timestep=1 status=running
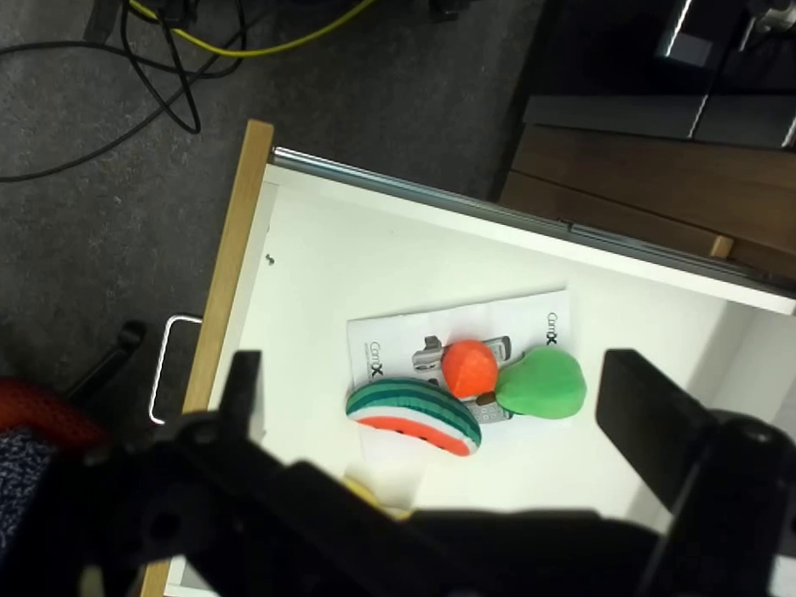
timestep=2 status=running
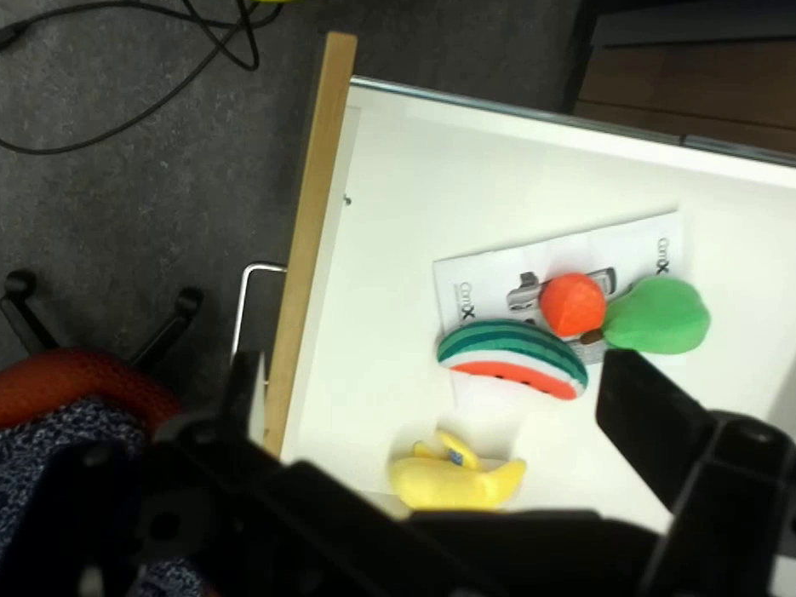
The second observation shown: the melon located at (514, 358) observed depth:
512 mm
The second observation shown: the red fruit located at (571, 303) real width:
51 mm
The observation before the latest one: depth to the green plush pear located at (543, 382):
560 mm
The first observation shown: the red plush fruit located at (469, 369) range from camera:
559 mm
